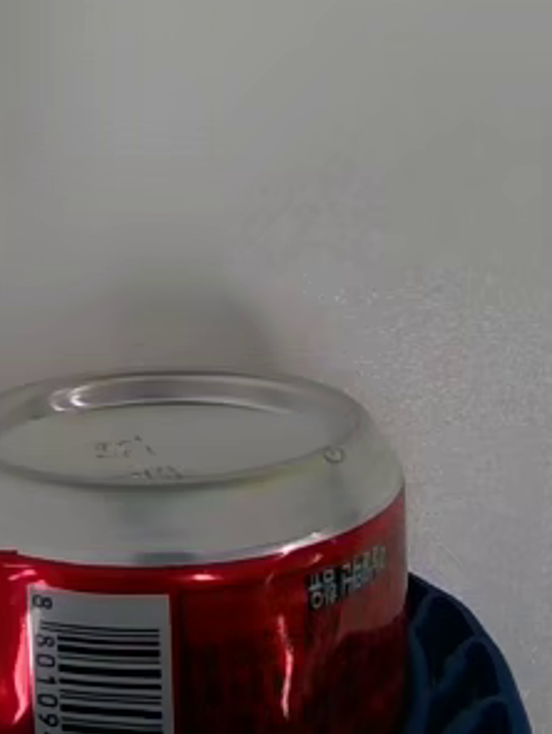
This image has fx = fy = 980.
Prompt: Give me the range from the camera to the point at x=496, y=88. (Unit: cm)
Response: 14.7 cm

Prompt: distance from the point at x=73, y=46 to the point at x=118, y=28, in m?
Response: 0.007 m

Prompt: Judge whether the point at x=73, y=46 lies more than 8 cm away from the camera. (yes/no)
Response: yes

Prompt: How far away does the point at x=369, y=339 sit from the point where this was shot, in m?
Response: 0.147 m

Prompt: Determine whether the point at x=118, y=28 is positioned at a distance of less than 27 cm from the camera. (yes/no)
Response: yes

